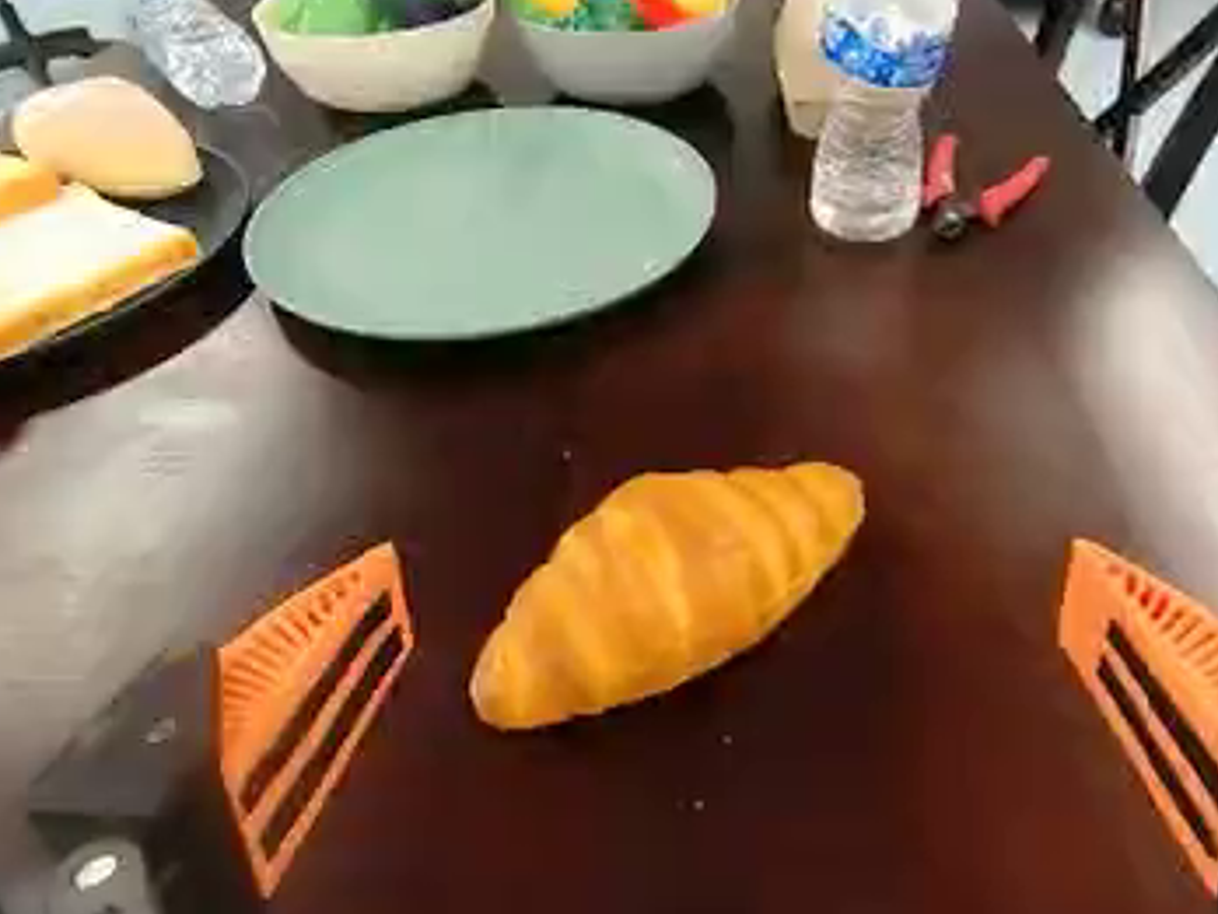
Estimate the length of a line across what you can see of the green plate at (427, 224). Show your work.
True span ~ 24.2 cm
Edge pixels: (253, 224), (708, 224)
Span in the image = 708 - 253 = 455 px
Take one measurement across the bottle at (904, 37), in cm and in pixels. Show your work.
True span ~ 6.0 cm
Edge pixels: (824, 21), (948, 46)
Span in the image = sqrt((948 - 824)**2 + (46 - 21)**2) = 126 px
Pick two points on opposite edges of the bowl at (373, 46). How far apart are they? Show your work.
True span ~ 13.7 cm
Edge pixels: (275, 58), (487, 34)
Span in the image = sqrt((487 - 275)**2 + (58 - 34)**2) = 213 px
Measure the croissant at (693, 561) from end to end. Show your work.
True span ~ 13.8 cm
Edge pixels: (469, 692), (844, 473)
Span in the image = sqrt((844 - 469)**2 + (692 - 473)**2) = 434 px
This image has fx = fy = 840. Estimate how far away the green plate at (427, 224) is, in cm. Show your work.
Depth = focal length * true span / span in the image = 840 * 24.2 / 455 = 44.7 cm
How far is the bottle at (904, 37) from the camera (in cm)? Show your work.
Depth = focal length * true span / span in the image = 840 * 6.0 / 126 = 40.0 cm
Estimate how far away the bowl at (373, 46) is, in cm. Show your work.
Depth = focal length * true span / span in the image = 840 * 13.7 / 213 = 54.0 cm
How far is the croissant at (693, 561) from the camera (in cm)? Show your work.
Depth = focal length * true span / span in the image = 840 * 13.8 / 434 = 26.7 cm
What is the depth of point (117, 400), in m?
0.363
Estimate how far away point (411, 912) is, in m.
0.213
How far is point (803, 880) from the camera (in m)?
0.219
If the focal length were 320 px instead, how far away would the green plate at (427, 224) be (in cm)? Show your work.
Depth = focal length * true span / span in the image = 320 * 24.2 / 455 = 17.0 cm
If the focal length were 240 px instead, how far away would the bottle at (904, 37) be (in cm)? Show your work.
Depth = focal length * true span / span in the image = 240 * 6.0 / 126 = 11.4 cm
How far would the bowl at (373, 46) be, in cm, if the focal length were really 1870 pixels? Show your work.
Depth = focal length * true span / span in the image = 1870 * 13.7 / 213 = 120.3 cm
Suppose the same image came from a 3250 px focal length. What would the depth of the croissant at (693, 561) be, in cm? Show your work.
Depth = focal length * true span / span in the image = 3250 * 13.8 / 434 = 103.3 cm
